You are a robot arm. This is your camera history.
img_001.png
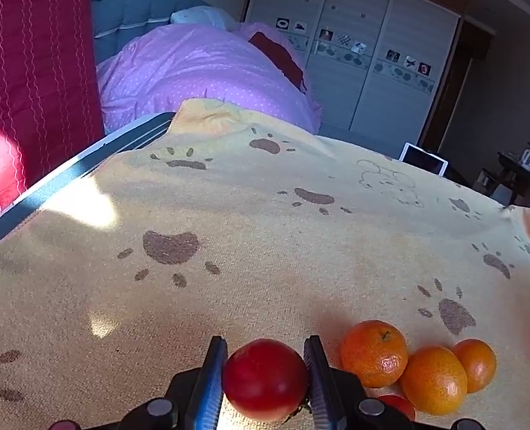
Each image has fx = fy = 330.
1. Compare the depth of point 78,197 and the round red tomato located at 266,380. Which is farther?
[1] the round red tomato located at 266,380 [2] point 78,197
2
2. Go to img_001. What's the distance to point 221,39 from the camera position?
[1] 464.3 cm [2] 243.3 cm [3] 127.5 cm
3
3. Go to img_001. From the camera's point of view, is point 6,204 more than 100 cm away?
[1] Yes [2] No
2
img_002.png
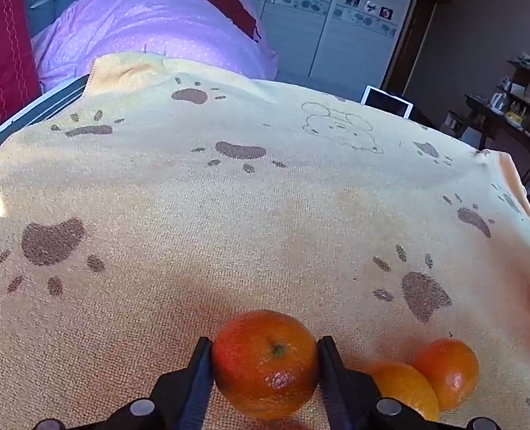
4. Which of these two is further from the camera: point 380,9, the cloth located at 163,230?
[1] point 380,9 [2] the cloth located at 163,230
1
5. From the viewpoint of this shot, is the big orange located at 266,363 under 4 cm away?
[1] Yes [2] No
2
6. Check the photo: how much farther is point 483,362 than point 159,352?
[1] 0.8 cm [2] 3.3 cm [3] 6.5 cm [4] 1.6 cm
2
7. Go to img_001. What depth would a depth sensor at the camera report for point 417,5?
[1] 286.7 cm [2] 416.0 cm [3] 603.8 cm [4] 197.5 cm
1
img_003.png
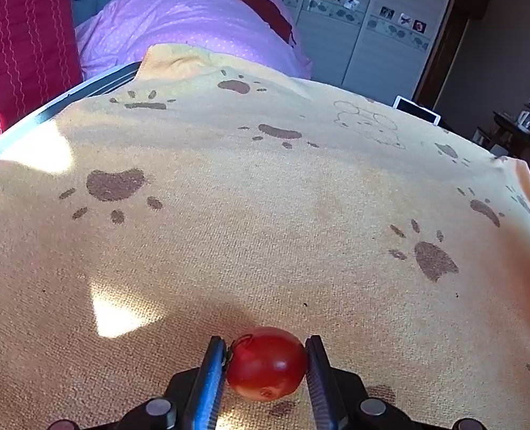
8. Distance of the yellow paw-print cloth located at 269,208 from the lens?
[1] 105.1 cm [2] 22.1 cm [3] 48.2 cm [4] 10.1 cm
2
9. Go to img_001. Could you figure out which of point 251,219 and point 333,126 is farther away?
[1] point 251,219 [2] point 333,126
2
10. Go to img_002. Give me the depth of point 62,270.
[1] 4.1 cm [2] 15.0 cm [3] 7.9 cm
2
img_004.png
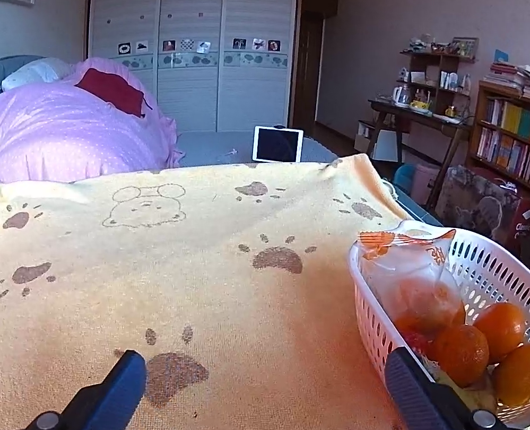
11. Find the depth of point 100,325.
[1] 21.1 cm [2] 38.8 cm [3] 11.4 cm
1
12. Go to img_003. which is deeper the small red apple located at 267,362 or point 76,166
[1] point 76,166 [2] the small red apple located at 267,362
1
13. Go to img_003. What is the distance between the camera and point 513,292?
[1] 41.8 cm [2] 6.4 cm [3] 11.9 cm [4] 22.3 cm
4
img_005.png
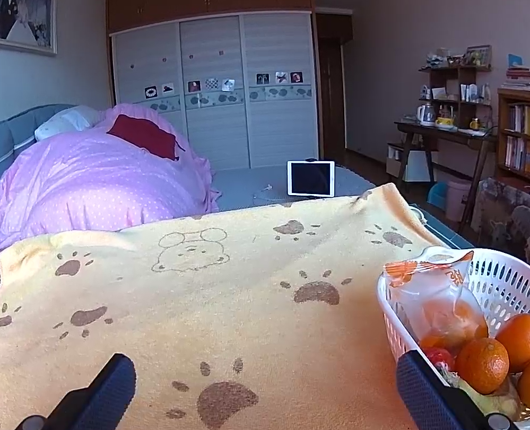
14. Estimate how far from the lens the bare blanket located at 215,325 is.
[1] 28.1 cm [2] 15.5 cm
1
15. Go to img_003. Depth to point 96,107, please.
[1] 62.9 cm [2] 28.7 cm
2
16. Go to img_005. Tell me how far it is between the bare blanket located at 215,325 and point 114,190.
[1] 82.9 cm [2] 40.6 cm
1
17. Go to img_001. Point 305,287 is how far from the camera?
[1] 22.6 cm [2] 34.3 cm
1
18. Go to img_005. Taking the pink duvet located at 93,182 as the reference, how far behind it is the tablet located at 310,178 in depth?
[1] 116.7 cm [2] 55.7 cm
2
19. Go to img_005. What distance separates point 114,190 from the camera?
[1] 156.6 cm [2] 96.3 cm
2
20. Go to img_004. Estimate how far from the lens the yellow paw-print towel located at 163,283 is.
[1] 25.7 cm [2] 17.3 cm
1
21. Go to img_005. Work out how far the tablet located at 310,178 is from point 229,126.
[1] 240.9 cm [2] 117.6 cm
1
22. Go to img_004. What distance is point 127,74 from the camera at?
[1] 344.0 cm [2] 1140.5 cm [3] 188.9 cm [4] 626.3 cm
3
